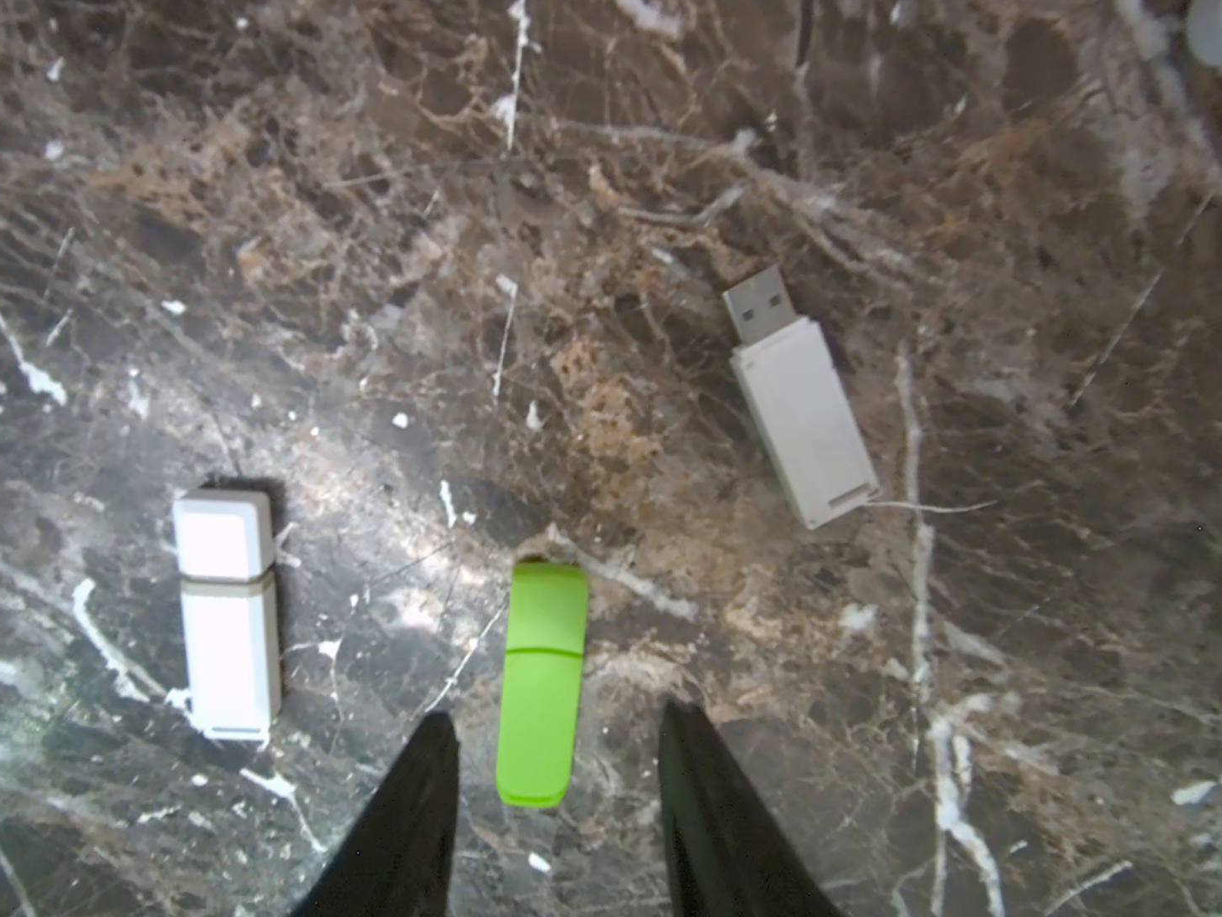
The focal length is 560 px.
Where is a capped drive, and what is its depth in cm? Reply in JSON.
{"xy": [227, 616], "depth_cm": 12.6}
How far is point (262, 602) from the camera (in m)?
0.13
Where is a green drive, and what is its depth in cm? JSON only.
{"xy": [542, 683], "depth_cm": 13.1}
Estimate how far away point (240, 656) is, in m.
0.13
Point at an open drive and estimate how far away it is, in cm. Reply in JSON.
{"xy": [801, 414], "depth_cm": 12.0}
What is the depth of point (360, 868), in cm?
6.1
